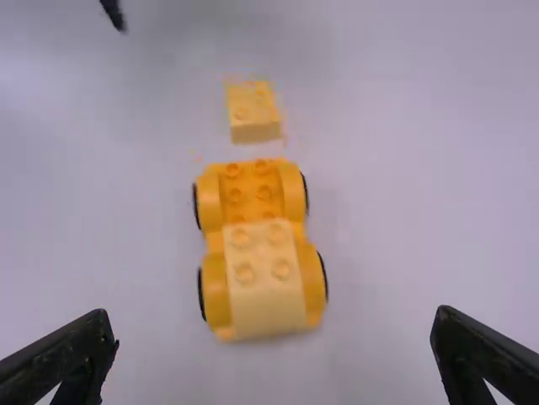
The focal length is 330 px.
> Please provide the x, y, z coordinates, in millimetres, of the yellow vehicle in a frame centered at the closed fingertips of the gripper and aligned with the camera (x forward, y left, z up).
48, 4, 2
